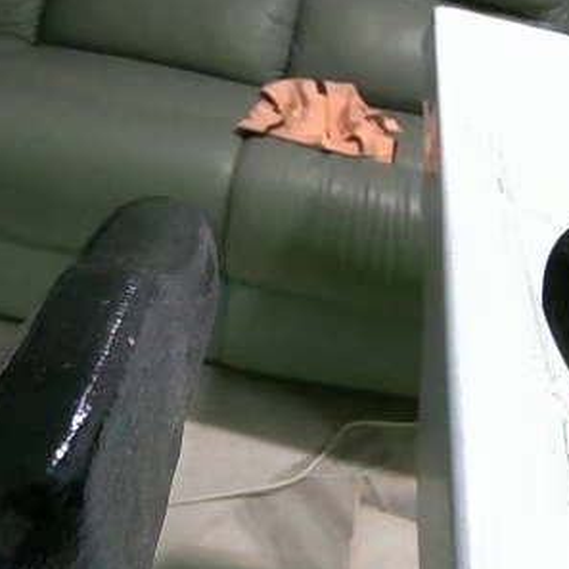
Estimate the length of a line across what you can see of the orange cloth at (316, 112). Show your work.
Real span ≈ 24.1 cm
Edges: (257, 99), (399, 131)
Span in the image = sqrt((399 - 257)^2 + (131 - 99)^2) = 146 px
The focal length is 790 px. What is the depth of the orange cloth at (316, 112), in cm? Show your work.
Distance from the camera = focal length * real span / span in the image = 790 * 24.1 / 146 = 130.4 cm
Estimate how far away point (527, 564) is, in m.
0.20
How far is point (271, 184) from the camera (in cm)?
107.0
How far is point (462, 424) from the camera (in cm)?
24.5
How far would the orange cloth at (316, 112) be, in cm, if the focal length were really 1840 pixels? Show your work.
Distance from the camera = focal length * real span / span in the image = 1840 * 24.1 / 146 = 303.7 cm
